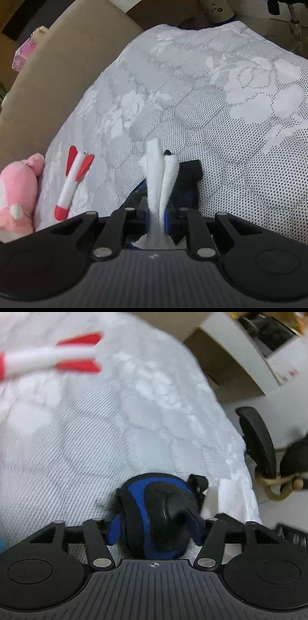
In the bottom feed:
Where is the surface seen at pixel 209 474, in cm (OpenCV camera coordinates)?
(8.7, 1.4, 26.8)

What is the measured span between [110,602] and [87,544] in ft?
0.122

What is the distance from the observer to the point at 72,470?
146mm

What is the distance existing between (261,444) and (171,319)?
646mm

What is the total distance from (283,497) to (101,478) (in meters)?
0.884

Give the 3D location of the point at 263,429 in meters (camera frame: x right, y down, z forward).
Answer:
(0.600, -0.201, 0.827)

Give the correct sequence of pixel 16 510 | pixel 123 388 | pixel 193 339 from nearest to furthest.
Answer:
1. pixel 16 510
2. pixel 123 388
3. pixel 193 339

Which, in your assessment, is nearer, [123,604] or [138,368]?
[123,604]

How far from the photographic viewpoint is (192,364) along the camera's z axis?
0.500 m

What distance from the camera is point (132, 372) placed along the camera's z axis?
26.9 cm

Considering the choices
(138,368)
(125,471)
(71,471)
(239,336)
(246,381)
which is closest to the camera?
(71,471)

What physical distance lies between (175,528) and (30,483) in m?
0.124

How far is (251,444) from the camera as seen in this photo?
2.470 feet

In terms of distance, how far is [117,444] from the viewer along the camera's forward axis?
18.8 centimetres

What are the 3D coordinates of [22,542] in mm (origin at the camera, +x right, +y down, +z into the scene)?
(-62, 36, 60)

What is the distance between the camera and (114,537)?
10.3 cm

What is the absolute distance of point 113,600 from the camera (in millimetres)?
41

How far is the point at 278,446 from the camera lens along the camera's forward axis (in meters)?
1.000

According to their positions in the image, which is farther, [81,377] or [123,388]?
[123,388]

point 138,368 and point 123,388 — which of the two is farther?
point 138,368

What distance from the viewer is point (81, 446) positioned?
0.161m

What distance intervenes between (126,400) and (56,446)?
12.1 cm

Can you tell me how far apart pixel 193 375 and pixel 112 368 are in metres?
0.289
